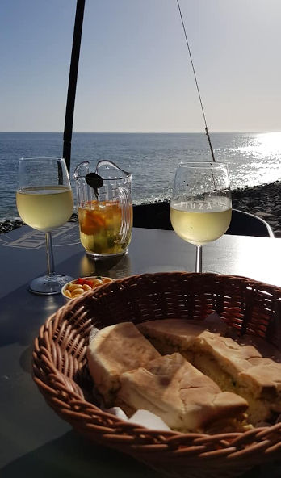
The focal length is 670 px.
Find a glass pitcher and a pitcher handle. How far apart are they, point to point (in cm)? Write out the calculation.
Glass pitcher: pixel (104, 208), depth ≈ 115.8 cm
Pitcher handle: pixel (125, 212), depth ≈ 118.2 cm
Gap across the image ≈ 3.6 cm
Depth gap = 118.2 - 115.8 = 2.4 cm
Straight-line distance = √(gap across the image² + depth gap²) = √(3.6² + 2.4²) = 4.3 cm
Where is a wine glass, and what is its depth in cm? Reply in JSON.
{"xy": [45, 209], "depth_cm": 102.3}
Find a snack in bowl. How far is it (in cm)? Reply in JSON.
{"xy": [83, 285], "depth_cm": 96.8}
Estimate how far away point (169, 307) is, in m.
0.905
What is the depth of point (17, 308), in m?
0.961
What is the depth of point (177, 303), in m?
0.903
